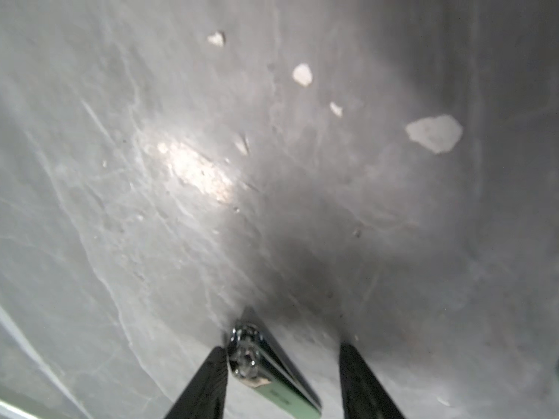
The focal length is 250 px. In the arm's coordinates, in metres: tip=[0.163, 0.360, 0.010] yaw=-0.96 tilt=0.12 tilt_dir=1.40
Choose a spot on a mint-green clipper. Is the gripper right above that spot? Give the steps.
Mint-green clipper: at (274, 378)
Where the gripper would land: (271, 362)
Gap right in the image: about 0.002 m
Gap up in the image: about -0.002 m
Image right, in the arm's axes = (cos(yaw), sin(yaw)) = (cos(-0.96), sin(-0.96)) = (0.574, -0.819)
Image up, in the arm's axes = (-sin(yaw), cos(yaw)) = (0.819, 0.574)
Move = gap right * image right + gap up * image up = 0.002 * (0.574, -0.819) + (-0.002) * (0.819, 0.574) = (0.000, -0.003) m
Goal = tip + move = (0.163, 0.360) + (0.000, -0.003) = (0.163, 0.357) m
Length of the move = sqrt(0.000^2 + (-0.003)^2) = 0.003 m
Lined up (within 0.02 m)? 0.003 < 0.02, so yes
